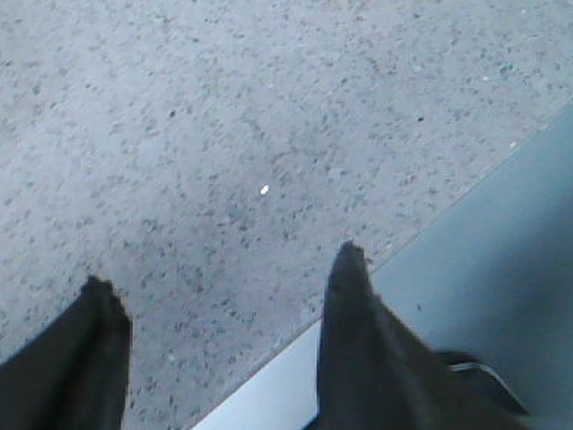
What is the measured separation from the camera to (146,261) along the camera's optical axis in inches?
12.03

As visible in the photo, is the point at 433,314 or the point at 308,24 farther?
the point at 433,314

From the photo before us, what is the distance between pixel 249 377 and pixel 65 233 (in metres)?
0.10

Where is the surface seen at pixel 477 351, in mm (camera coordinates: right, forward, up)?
(306, 1207, -218)

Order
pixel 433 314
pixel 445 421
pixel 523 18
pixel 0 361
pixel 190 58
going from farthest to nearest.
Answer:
pixel 433 314 > pixel 523 18 > pixel 190 58 > pixel 0 361 > pixel 445 421

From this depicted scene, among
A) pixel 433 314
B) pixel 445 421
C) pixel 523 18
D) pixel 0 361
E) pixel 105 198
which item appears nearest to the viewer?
pixel 445 421

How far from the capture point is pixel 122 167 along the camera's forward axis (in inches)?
12.34

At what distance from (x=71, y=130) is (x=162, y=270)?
7.5 cm

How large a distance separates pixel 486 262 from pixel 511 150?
3.089 ft

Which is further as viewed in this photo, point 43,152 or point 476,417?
point 43,152

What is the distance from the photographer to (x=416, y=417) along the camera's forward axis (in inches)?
3.43

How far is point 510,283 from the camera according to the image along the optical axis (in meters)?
1.24

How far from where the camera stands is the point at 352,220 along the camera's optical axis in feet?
1.06

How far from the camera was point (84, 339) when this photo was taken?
0.10m

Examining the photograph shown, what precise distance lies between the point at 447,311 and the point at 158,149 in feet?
3.19

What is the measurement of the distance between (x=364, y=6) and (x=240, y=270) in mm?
142

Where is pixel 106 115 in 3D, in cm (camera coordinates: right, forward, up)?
(-8.1, 31.8, 4.5)

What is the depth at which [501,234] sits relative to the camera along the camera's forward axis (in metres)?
1.26

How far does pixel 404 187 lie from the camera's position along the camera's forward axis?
1.080 feet

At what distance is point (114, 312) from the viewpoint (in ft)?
0.35

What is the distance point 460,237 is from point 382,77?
3.119 feet

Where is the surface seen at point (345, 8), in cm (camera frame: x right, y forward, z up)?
(2.8, 34.6, 10.0)

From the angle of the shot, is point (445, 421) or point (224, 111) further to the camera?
point (224, 111)
